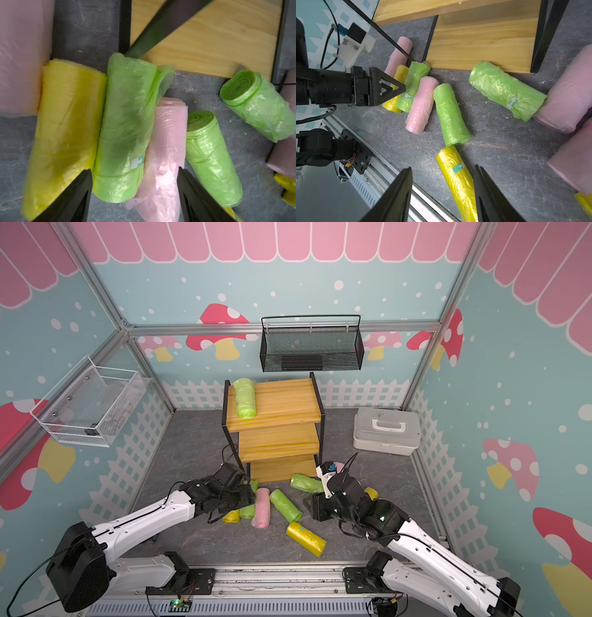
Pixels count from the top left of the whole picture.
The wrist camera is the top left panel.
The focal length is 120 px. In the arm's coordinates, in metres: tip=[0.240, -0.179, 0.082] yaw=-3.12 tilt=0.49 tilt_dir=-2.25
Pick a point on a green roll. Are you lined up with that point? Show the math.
Green roll: at (125, 125)
Going straight down, the gripper lands at: (124, 162)
Gap right in the picture ≈ 0.001 m
Gap up in the picture ≈ 0.033 m
Picture right, in the arm's axes = (cos(yaw), sin(yaw)) = (cos(-3.12), sin(-3.12)) = (-1.000, -0.022)
Picture up, in the arm's axes = (-sin(yaw), cos(yaw)) = (0.022, -1.000)
Move = gap right * picture right + gap up * picture up = 0.001 * (-1.000, -0.022) + 0.033 * (0.022, -1.000) = (0.000, -0.033) m
Goal = tip + move = (0.240, -0.179) + (0.000, -0.033) = (0.240, -0.212) m
Length of the move = sqrt(0.000^2 + (-0.033)^2) = 0.033 m
Lined up (within 0.02 m)? 0.033 >= 0.02, so no
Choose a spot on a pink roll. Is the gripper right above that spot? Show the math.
Pink roll: at (165, 154)
Going straight down, the gripper lands at: (124, 162)
Gap right in the picture ≈ 0.046 m
Gap up in the picture ≈ -0.001 m
Picture right, in the arm's axes = (cos(yaw), sin(yaw)) = (cos(-3.12), sin(-3.12)) = (-1.000, -0.022)
Picture up, in the arm's axes = (-sin(yaw), cos(yaw)) = (0.022, -1.000)
Move = gap right * picture right + gap up * picture up = 0.046 * (-1.000, -0.022) + (-0.001) * (0.022, -1.000) = (-0.046, 0.000) m
Goal = tip + move = (0.240, -0.179) + (-0.046, 0.000) = (0.194, -0.179) m
Length of the move = sqrt((-0.046)^2 + 0.000^2) = 0.046 m
Lined up (within 0.02 m)? 0.046 >= 0.02, so no
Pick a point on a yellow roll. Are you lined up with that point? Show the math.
Yellow roll: at (67, 125)
Going straight down, the gripper lands at: (124, 162)
Gap right in the picture ≈ -0.047 m
Gap up in the picture ≈ 0.036 m
Picture right, in the arm's axes = (cos(yaw), sin(yaw)) = (cos(-3.12), sin(-3.12)) = (-1.000, -0.022)
Picture up, in the arm's axes = (-sin(yaw), cos(yaw)) = (0.022, -1.000)
Move = gap right * picture right + gap up * picture up = -0.047 * (-1.000, -0.022) + 0.036 * (0.022, -1.000) = (0.048, -0.035) m
Goal = tip + move = (0.240, -0.179) + (0.048, -0.035) = (0.288, -0.214) m
Length of the move = sqrt(0.048^2 + (-0.035)^2) = 0.059 m
Lined up (within 0.02 m)? 0.059 >= 0.02, so no
